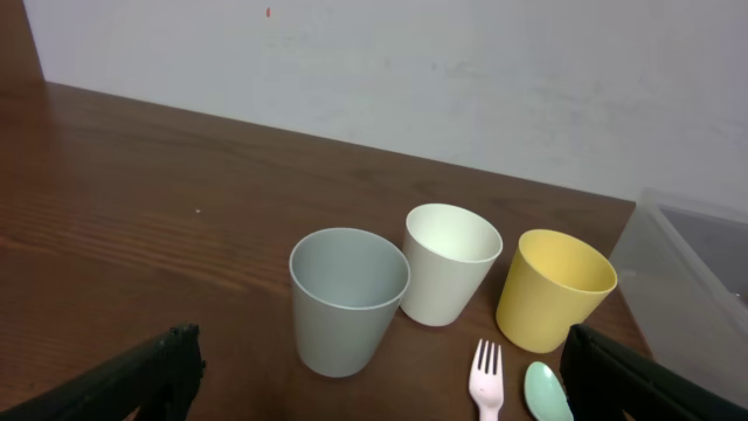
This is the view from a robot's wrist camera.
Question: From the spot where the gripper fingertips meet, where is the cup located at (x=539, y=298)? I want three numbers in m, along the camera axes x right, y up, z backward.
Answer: (0.123, -0.032, -0.189)

